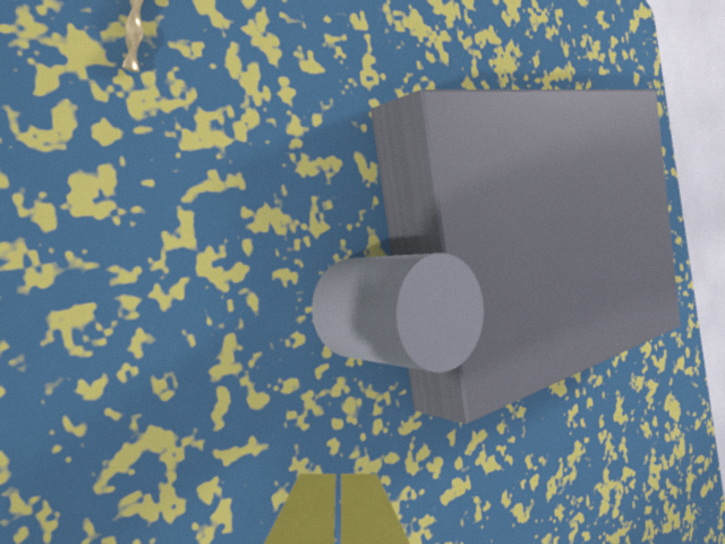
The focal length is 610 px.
Determine whether the cylinder at [400, 311] or the box at [532, 229] is closer to the camera. Tell me briefly.
The cylinder, it seems.
Can you tell how far the surface at [602, 516] is from the camera? Answer in a sentence.
The camera is 26.4 cm from the surface at [602, 516].
How far is the surface at [304, 6] from me, looking through this camera? Tell me briefly.
About 18.0 cm.
What depth does the camera see the surface at [282, 313] at? Tell me briefly.
Estimated at 17.4 cm.
Figure out whether the surface at [189, 156] or the surface at [329, 447] is nearer the camera. Answer in a sentence.
It looks like the surface at [189, 156] is nearer.
I'm wondering how far the box at [532, 229] is from the surface at [304, 6]. Tell me briefly.
Estimated: 10.0 cm.
